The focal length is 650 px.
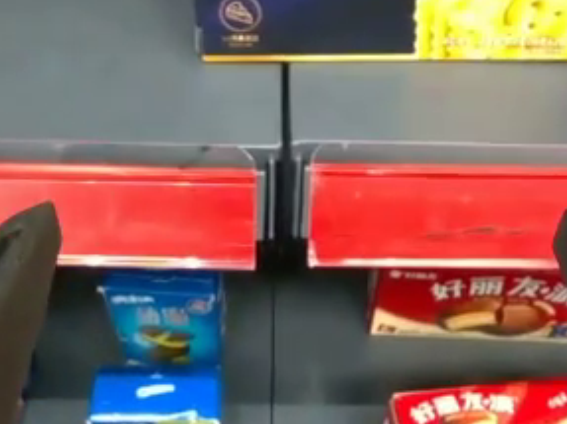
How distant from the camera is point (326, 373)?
2.006ft

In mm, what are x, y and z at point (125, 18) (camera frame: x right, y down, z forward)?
(-71, -87, 292)

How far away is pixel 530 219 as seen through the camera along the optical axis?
9.40 inches

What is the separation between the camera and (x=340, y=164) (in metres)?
0.236

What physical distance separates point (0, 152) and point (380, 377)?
457mm

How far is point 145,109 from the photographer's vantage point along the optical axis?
0.822 ft

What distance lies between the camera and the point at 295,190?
24.1 cm

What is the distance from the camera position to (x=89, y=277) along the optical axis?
2.121 ft

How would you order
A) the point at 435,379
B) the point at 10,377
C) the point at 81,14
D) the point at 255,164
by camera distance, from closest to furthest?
the point at 10,377
the point at 255,164
the point at 81,14
the point at 435,379

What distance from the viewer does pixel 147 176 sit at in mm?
233

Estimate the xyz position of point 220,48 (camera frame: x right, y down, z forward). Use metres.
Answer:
(-0.026, -0.067, 0.268)

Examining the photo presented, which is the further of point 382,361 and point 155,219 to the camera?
point 382,361

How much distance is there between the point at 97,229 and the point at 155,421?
249 millimetres

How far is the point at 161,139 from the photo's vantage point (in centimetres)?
23.9

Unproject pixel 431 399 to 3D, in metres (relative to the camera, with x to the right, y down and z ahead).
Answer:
(0.112, 0.143, 0.485)

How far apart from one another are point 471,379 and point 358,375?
4.19 inches

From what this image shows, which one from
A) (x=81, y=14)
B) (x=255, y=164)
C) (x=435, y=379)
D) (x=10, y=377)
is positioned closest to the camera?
(x=10, y=377)

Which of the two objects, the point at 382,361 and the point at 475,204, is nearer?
the point at 475,204

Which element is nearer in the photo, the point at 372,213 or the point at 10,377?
the point at 10,377

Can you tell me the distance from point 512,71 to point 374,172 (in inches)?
3.31

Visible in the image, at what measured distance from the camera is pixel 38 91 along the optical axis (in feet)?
0.843

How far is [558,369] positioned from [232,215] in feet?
1.617

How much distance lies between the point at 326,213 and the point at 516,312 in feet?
1.414
